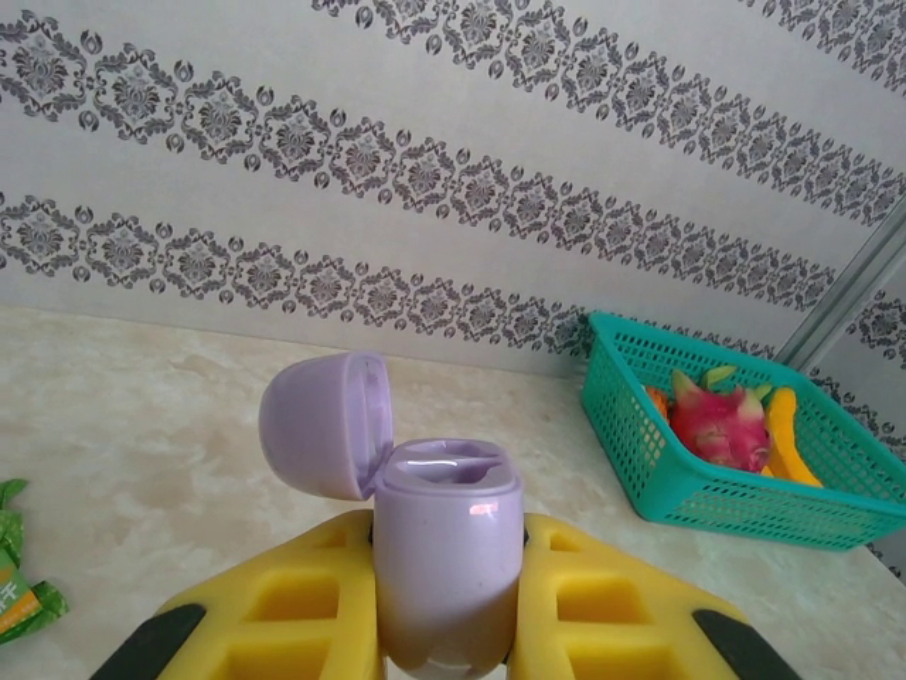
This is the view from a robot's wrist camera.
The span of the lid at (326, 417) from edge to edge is 2.3 cm.
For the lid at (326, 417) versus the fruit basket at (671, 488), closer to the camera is the lid.
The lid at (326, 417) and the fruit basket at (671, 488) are 49.0 cm apart.
